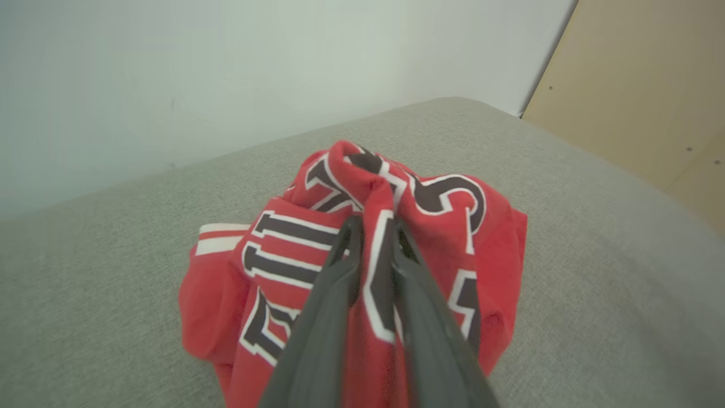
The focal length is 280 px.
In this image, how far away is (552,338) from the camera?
19.0 centimetres

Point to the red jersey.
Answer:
[431,204]

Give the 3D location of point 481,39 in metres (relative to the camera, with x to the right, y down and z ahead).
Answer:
(0.325, -0.478, 0.732)

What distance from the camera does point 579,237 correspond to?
283mm

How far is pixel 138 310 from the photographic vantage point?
0.151 metres

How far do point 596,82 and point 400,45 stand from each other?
0.756m

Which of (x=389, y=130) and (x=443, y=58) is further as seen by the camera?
(x=443, y=58)

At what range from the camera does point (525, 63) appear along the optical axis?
97.4 centimetres

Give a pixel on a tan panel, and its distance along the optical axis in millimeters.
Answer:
(640,84), 758 millimeters

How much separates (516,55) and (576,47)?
0.201 metres

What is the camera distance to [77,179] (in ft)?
1.121

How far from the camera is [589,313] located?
0.215m

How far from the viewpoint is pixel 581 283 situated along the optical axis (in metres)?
0.236

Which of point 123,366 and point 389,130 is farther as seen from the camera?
point 389,130

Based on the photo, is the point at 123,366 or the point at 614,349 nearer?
the point at 123,366

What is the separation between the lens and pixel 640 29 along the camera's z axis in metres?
0.716

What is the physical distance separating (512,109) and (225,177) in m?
1.207

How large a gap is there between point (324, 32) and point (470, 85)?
54.4 cm

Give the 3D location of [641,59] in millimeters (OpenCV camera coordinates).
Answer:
(810, -450, 741)
